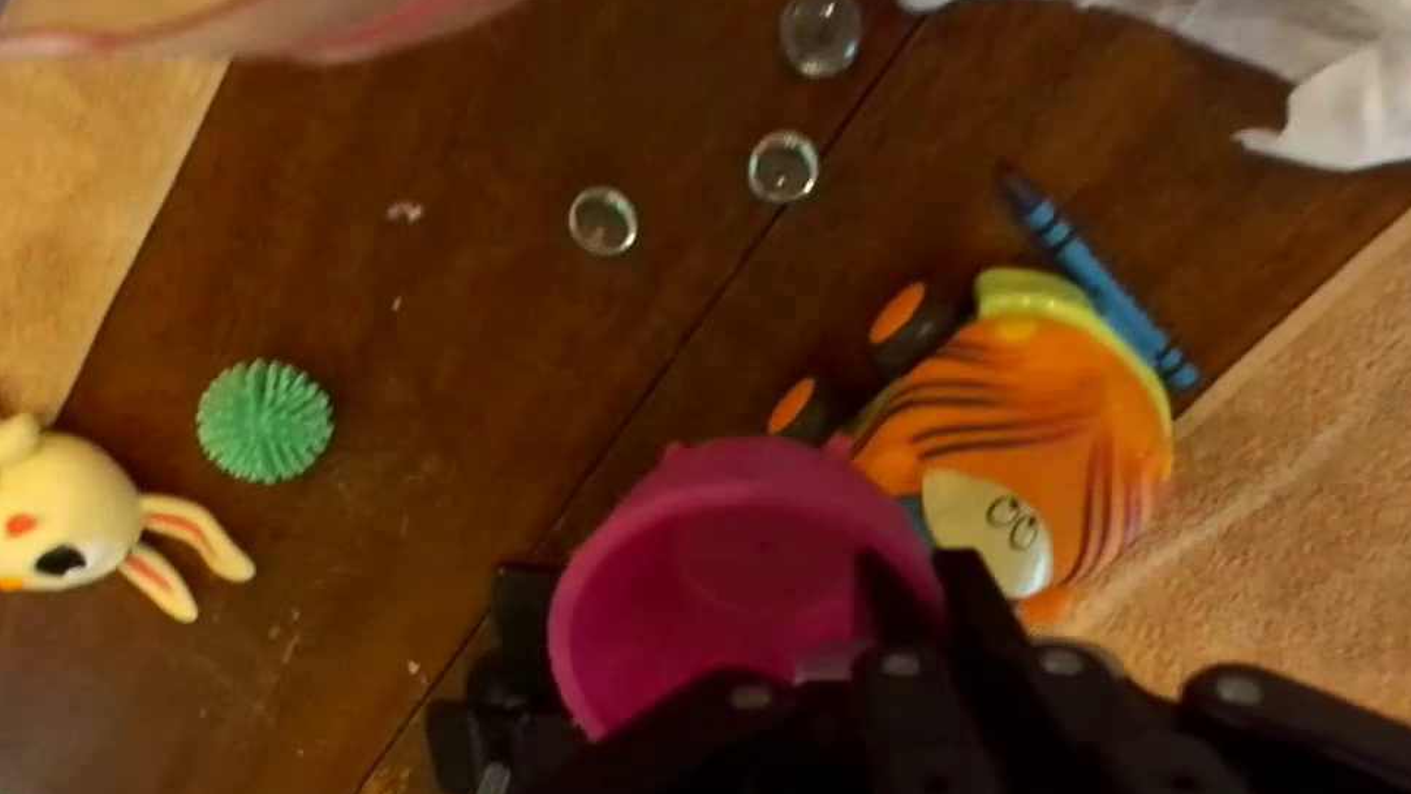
- How wide is the green spiky ball at <264, 419>, for grasping purposes?
A) 3.9 centimeters
B) 2.6 centimeters
C) 8.8 centimeters
D) 5.8 centimeters
- A
- Depth reading at the rabbit toy at <30, 494>?
A) 35.2 centimeters
B) 19.5 centimeters
- A
- Give the depth of the green spiky ball at <264, 419> relative to the camera.
A) 50.5 centimeters
B) 33.9 centimeters
- B
- Estimate the true distance between the green spiky ball at <264, 419> and the rabbit toy at <30, 494>.
A) 8.7 centimeters
B) 15.1 centimeters
- A
